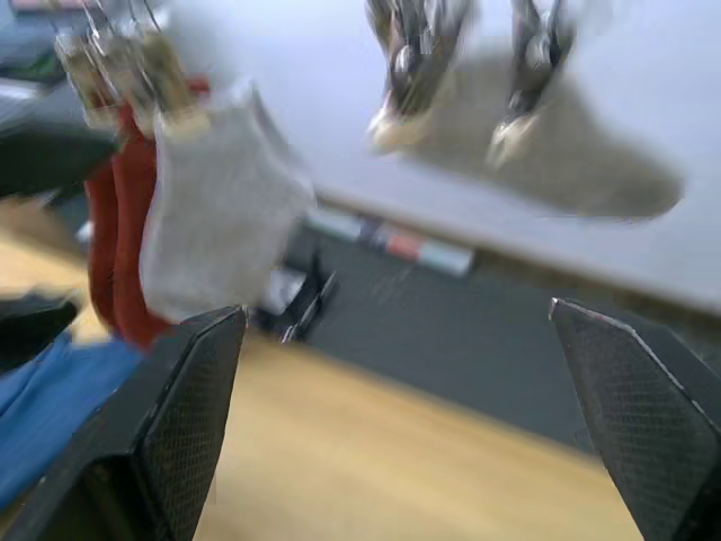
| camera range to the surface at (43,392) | 34.8 cm |
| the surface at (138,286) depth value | 31.5 cm |
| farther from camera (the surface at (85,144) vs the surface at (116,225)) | the surface at (116,225) |
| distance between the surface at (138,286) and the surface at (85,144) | 16.5 cm |
